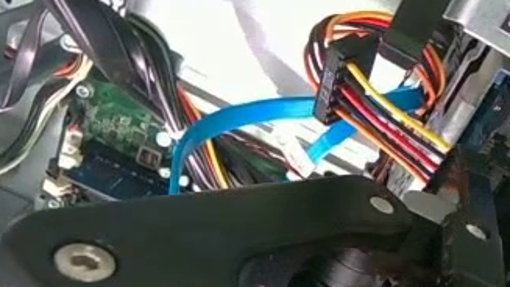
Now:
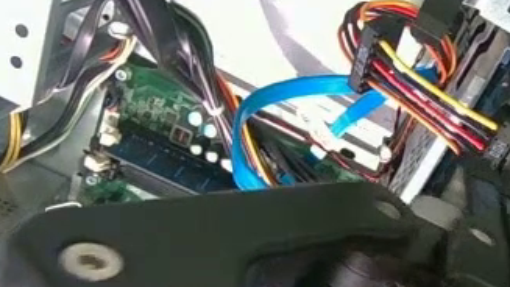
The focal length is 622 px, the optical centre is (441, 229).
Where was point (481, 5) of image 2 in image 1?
[466, 19]
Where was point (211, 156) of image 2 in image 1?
[181, 180]
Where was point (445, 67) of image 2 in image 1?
[433, 87]
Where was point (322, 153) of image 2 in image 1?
[298, 180]
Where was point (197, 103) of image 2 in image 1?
[161, 123]
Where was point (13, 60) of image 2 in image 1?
out of view
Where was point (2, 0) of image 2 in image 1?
out of view
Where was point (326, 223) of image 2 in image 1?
on the gripper
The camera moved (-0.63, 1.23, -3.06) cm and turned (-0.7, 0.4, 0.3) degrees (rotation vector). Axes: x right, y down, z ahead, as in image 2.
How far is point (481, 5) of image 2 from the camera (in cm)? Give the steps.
Match in image 1: (466, 19)
Lens distortion: small
With the camera's turn undone = (466, 19) rotated by (0.7, -0.4, -0.3) degrees = (461, 10)
Parallax in x = 461 - 481 = -20 px
Pixels from centre = 461 - 441 = 20 px
Depth = (focal length * move right - pixels from centre * move ahead) / parallax = (622 * (-0.63) - 20 * (-3.06)) / (-20) = (-391.86 - (-61.2)) / (-20) = -330.66 / (-20) = 16.5 cm
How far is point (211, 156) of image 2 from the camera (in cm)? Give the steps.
Match in image 1: (181, 180)
Lens distortion: small
With the camera's turn undone = (181, 180) rotated by (0.7, -0.4, -0.3) degrees = (175, 174)
Parallax in x = 175 - 211 = -36 px
Pixels from centre = 175 - 441 = -266 px
Depth = (focal length * move right - pixels from centre * move ahead) / parallax = (622 * (-0.63) - (-266) * (-3.06)) / (-36) = (-391.86 - 813.96) / (-36) = -1205.82 / (-36) = 33.5 cm
